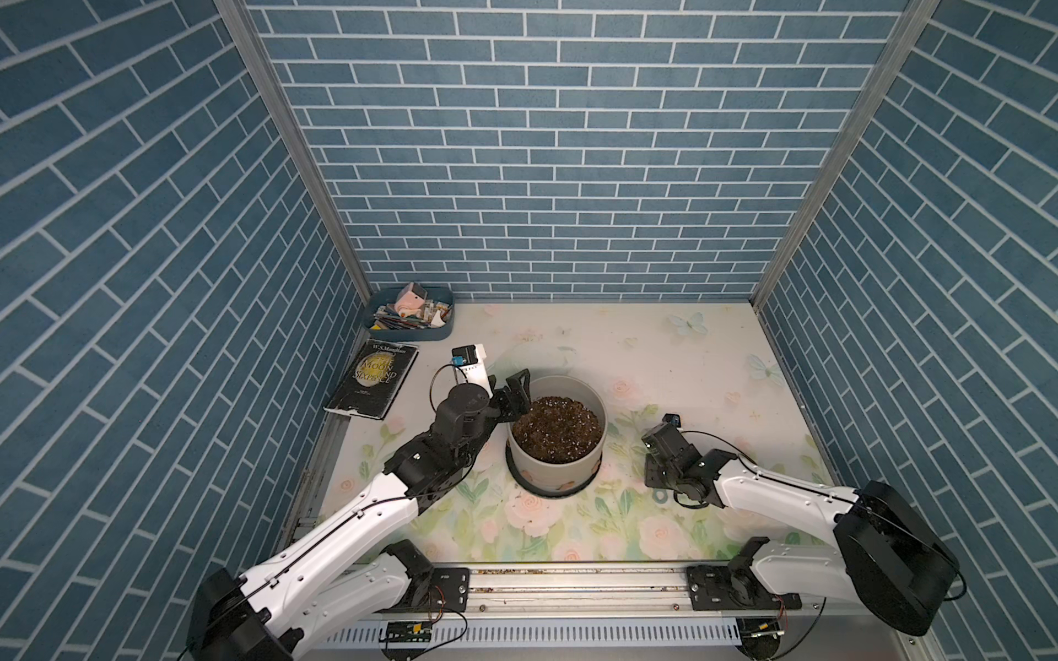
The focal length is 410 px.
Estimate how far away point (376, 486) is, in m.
0.512
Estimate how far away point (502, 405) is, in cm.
66.1
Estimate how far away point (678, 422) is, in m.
0.818
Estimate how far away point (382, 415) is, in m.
0.975
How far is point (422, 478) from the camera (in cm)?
52.2
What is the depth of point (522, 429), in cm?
85.5
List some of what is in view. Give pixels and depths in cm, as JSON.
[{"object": "white ceramic pot with soil", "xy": [560, 445], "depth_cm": 82.7}, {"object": "teal tray with clutter", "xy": [411, 310], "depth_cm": 113.0}, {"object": "black book gold cover", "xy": [373, 378], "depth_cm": 103.5}]
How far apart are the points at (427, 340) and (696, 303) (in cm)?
83.4
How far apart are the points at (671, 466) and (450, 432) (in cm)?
39.5
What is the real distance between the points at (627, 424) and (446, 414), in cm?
56.5
